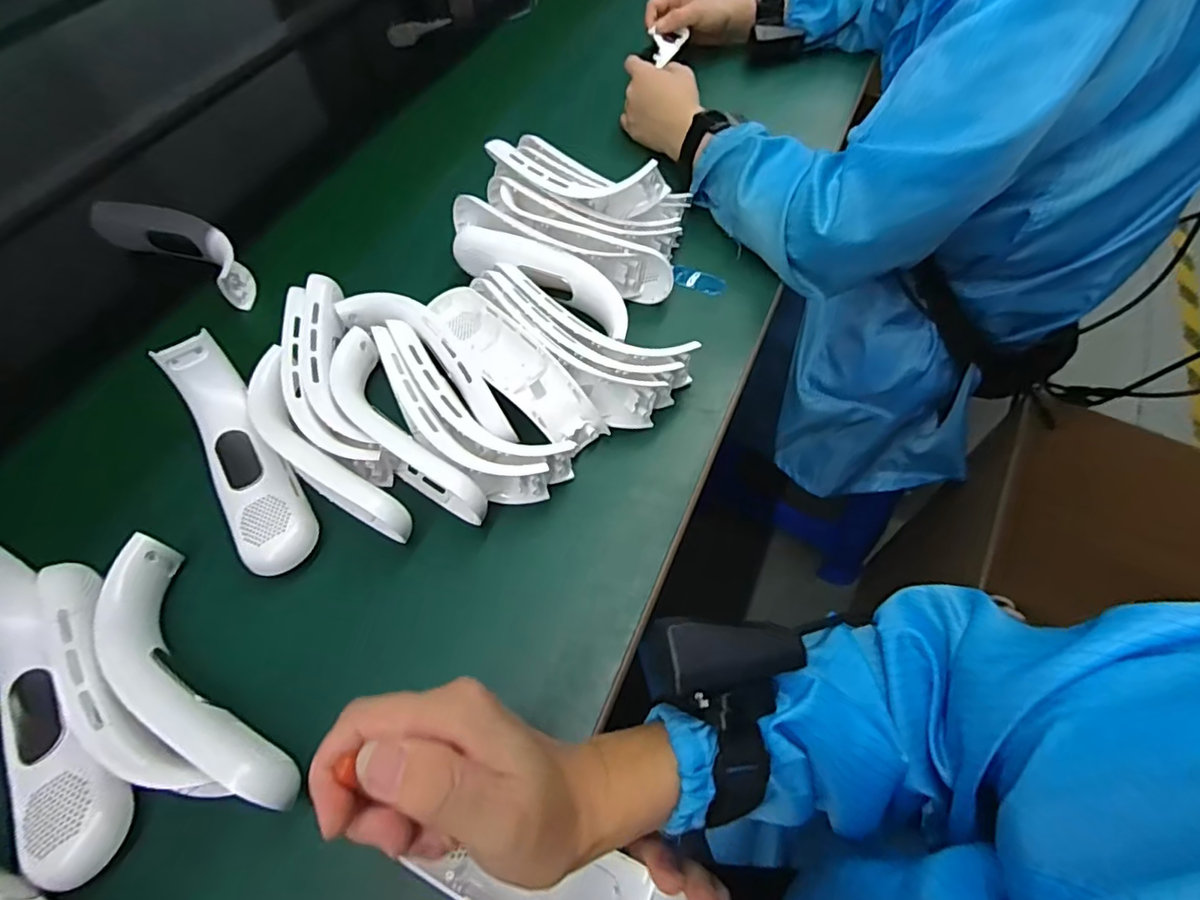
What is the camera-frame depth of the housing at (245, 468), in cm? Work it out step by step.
Edge pixels: (187, 338), (290, 571)
Real size across the view ≈ 18.3 cm
Apparent size = √((290 − 187)² + (571 − 338)²) = 255 px
Focal length ≈ 580 px
Depth = focal length × real size ÷ apparent size = 580 × 18.3 ÷ 255 = 41.6 cm
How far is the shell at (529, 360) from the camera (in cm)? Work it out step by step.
Edge pixels: (440, 295), (595, 439)
Real size across the view ≈ 16.9 cm
Apparent size = √((595 − 440)² + (439 − 295)²) = 212 px
Depth = focal length × real size ÷ apparent size = 580 × 16.9 ÷ 212 = 46.2 cm
